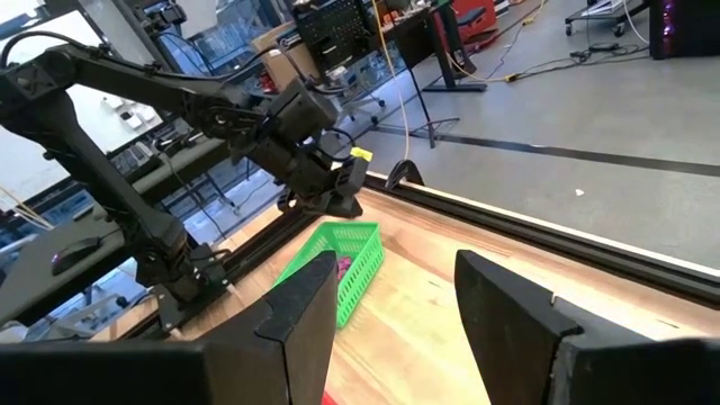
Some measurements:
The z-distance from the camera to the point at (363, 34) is 233 cm.
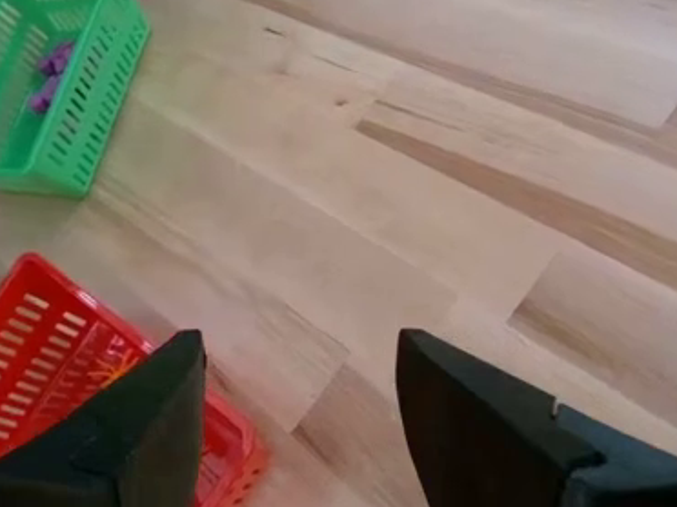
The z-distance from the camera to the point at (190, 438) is 9 cm.
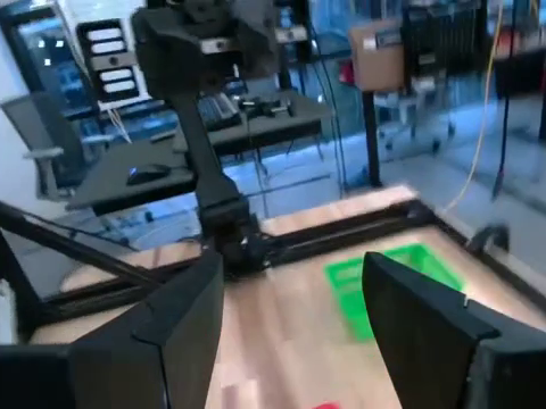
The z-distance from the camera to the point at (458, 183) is 257 cm.
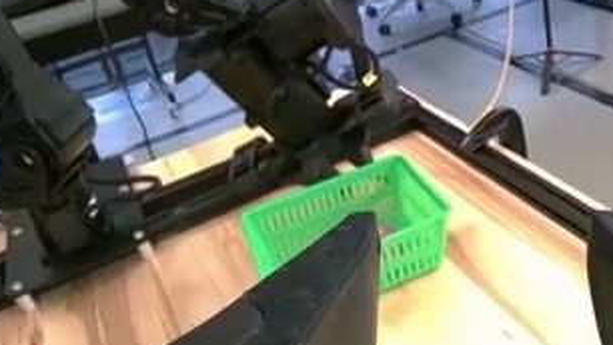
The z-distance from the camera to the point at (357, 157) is 60 cm.
